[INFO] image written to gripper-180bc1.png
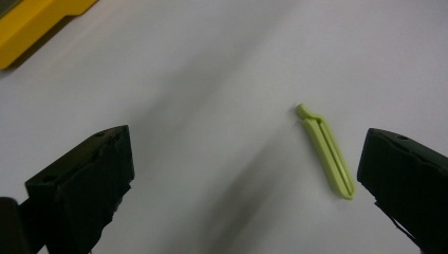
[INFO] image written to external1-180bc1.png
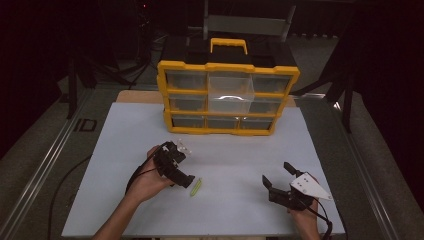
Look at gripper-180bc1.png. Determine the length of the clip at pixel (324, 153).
61 millimeters
